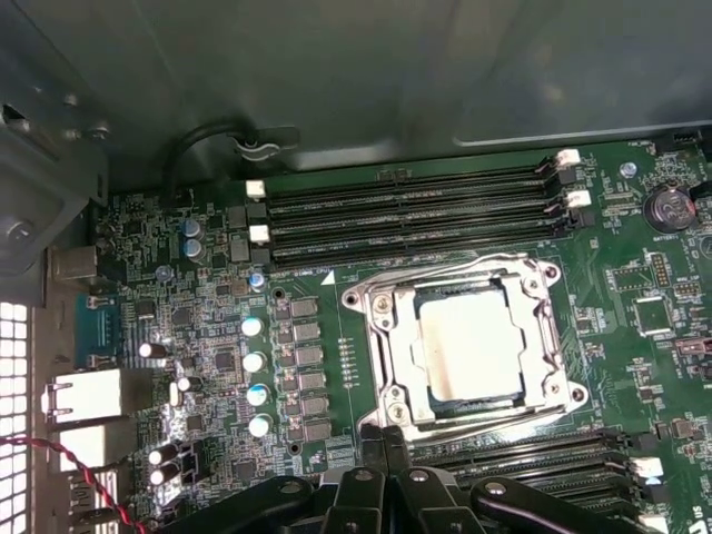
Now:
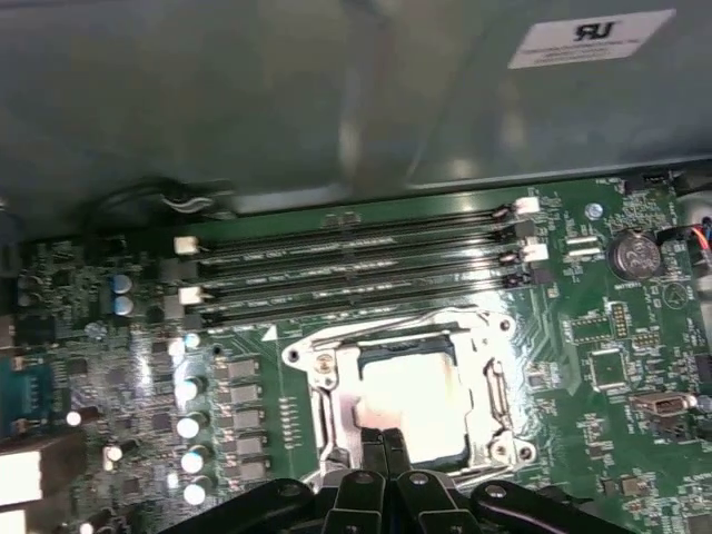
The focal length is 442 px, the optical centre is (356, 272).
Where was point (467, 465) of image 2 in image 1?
[523, 403]
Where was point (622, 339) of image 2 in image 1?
[664, 288]
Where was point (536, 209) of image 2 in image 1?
[577, 160]
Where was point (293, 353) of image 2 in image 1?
[350, 297]
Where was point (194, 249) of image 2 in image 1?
[263, 193]
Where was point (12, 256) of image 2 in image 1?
[104, 185]
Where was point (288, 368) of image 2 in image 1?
[347, 310]
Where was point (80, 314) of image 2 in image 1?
[150, 259]
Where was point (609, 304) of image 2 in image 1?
[648, 254]
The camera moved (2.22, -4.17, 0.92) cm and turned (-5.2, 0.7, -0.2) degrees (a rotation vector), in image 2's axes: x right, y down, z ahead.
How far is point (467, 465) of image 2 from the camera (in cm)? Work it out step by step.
In image 1: (523, 403)
Lens distortion: small
Corrected for the turn = (523, 403) rotated by (5.2, -0.7, 0.2) degrees = (513, 360)
Disparity in y = 360 - 465 = -105 px
Pixels from centre = 360 - 272 = 88 px
Depth = (focal length × move down - pixels from centre × move ahead) / disparity = (442 × (-4.17) - 88 × 0.92) / (-105) = (-1843.14 - 80.96) / (-105) = -1924.1 / (-105) = 18.3 cm
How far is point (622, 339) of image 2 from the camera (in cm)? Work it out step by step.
In image 1: (664, 288)
Lens distortion: small
Corrected for the turn = (664, 288) rotated by (5.2, -0.7, 0.2) degrees = (656, 249)
Disparity in y = 249 - 339 = -90 px
Pixels from centre = 249 - 272 = -23 px
Depth = (focal length × move down - pixels from centre × move ahead) / disparity = (442 × (-4.17) - (-23) × 0.92) / (-90) = (-1843.14 - (-21.16)) / (-90) = -1821.98 / (-90) = 20.2 cm
